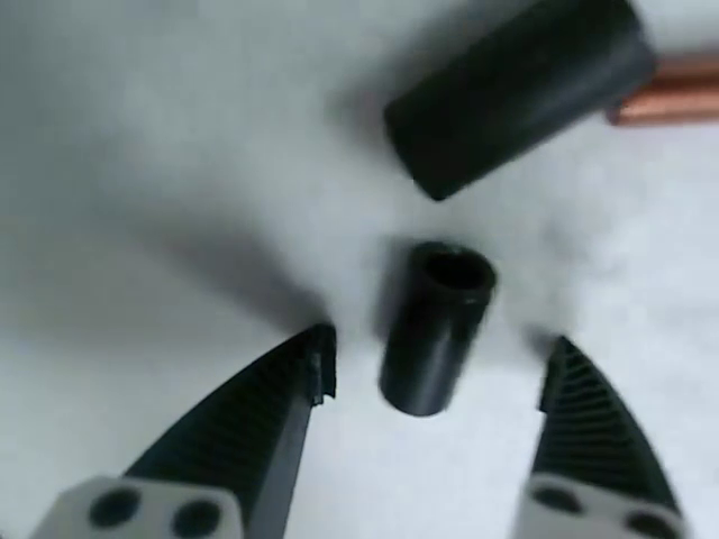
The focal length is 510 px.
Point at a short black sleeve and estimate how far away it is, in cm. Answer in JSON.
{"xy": [438, 326], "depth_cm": 9.4}
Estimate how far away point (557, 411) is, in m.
0.095
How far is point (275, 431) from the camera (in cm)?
9.1
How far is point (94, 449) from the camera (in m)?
0.147
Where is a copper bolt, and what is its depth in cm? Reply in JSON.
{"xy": [674, 94], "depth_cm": 7.1}
